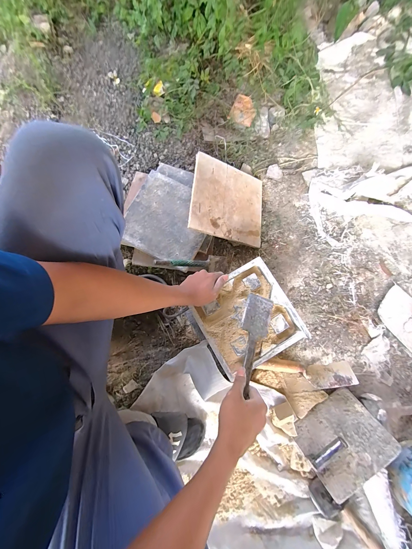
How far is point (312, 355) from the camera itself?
0.636 meters

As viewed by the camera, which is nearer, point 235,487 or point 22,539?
point 22,539

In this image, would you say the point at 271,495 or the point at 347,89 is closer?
the point at 271,495

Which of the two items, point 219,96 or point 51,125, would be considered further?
point 219,96

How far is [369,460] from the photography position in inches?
20.17

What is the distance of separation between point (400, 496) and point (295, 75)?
1249 mm

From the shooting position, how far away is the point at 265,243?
0.703 metres

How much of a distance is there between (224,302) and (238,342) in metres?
0.102

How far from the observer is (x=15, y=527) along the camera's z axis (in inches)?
7.53

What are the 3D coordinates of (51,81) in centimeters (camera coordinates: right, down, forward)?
(-53.3, -66.4, 72.7)

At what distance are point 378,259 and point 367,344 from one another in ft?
0.923

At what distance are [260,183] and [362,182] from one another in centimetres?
32.7

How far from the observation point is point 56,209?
10.41 inches

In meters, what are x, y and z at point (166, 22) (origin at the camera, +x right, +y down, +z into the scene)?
(-0.134, -0.854, 0.715)

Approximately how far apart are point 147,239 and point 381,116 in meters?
0.998

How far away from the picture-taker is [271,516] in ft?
1.833

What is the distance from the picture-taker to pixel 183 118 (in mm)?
756

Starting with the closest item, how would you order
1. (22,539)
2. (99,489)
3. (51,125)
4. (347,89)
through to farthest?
(22,539) → (51,125) → (99,489) → (347,89)

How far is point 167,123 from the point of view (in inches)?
29.71

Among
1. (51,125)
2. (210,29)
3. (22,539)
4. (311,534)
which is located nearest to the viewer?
(22,539)

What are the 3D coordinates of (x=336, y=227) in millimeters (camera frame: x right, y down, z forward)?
(437, -159, 709)

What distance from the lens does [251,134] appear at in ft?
2.495

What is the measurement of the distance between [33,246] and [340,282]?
77.1cm
